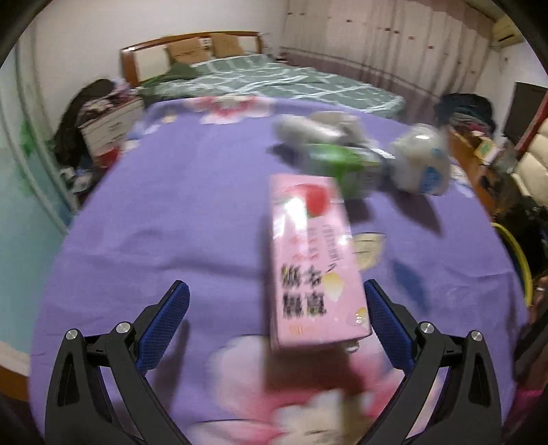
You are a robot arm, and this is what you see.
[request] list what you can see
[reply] A pink container, a few green and white items behind it, a purple flowered cloth, a bed, curtains and two black gripper fingers.
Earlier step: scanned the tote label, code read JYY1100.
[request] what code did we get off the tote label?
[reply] JYY1100
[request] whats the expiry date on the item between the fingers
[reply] Can't tell, no expiry date is readable in this photo.
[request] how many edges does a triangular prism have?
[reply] 9 edges
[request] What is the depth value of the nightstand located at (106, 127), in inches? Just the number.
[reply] 46.5
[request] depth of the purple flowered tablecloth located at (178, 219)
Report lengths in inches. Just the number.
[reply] 7.0
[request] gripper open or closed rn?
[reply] It's open, with the fingers spread apart.
